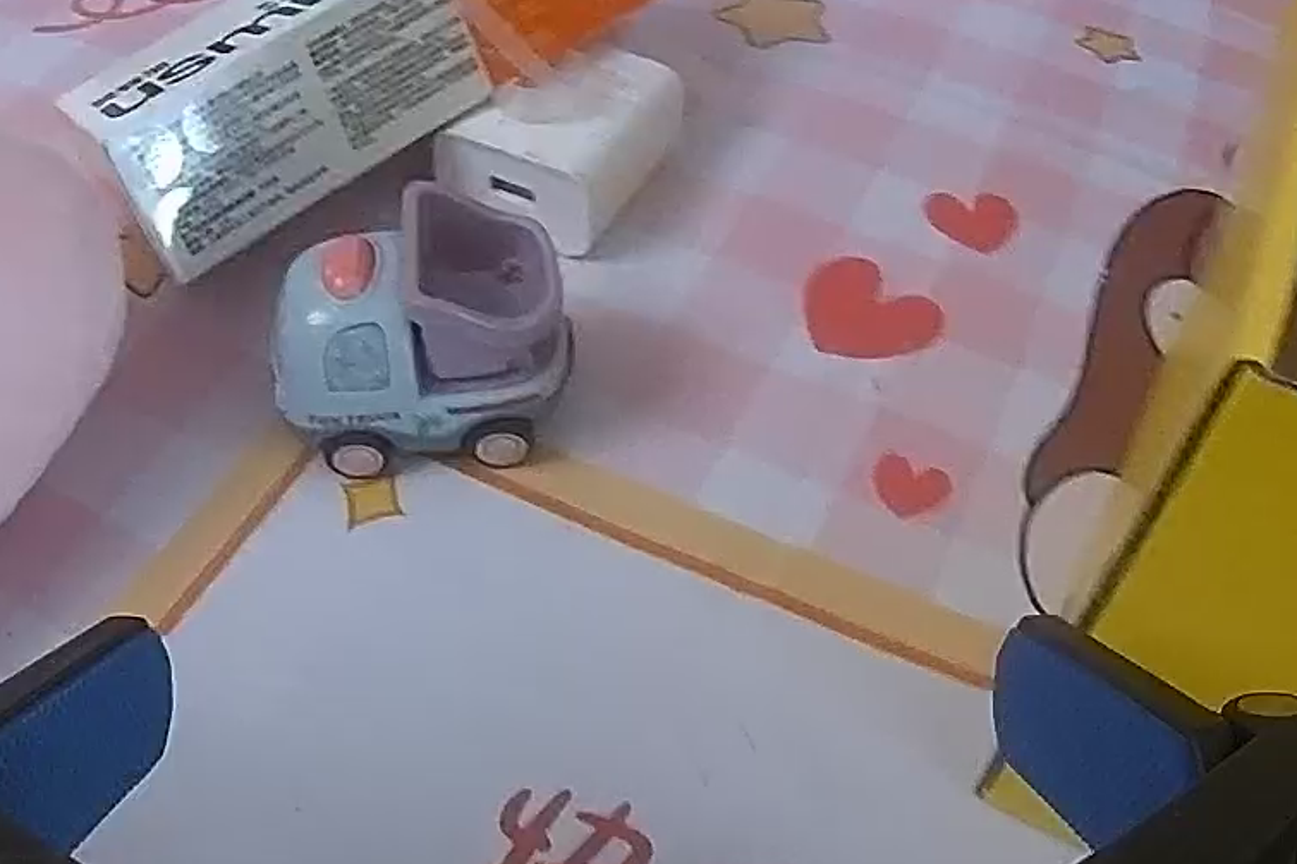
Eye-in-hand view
Would the toy car be narrow enough for fingers opened to 9.2 cm?
Yes.
State which way the toy car must move sideways for it to be horizontally centred in the photo.
Right.
